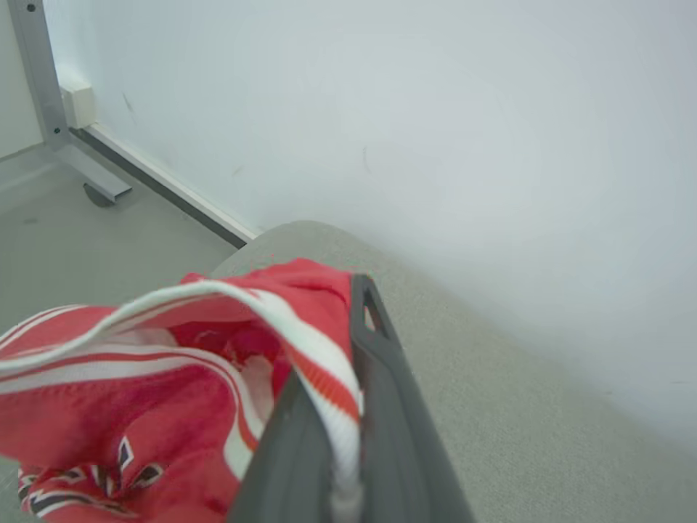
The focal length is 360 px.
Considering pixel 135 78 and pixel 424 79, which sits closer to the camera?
pixel 424 79

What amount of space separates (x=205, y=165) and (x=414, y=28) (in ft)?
1.29

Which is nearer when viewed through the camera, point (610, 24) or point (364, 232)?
point (610, 24)

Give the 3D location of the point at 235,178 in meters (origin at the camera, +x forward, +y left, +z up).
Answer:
(0.594, 0.190, 0.140)

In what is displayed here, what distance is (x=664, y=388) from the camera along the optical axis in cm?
52.5

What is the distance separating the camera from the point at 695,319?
454 millimetres

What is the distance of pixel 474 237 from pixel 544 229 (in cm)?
8.9

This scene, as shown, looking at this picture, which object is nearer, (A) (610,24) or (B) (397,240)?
(A) (610,24)

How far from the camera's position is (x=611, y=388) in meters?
0.56

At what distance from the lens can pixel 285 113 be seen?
0.50 metres

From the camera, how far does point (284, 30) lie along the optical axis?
442 millimetres

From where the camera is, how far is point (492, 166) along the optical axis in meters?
0.45

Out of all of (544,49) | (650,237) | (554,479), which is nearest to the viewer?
(554,479)

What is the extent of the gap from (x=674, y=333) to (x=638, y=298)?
0.261 feet

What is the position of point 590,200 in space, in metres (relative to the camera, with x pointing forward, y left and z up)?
(0.426, -0.296, 0.074)

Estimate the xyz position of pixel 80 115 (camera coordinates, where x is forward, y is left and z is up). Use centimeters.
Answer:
(62.8, 49.1, 26.9)

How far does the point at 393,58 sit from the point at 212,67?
0.860 feet

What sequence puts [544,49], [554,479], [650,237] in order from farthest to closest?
[650,237] → [544,49] → [554,479]

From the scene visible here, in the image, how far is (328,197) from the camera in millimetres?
552

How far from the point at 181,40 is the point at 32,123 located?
0.38 metres

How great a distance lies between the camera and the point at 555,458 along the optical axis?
332 mm

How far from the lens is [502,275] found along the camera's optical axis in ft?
1.71

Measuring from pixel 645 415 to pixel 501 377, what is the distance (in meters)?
0.40
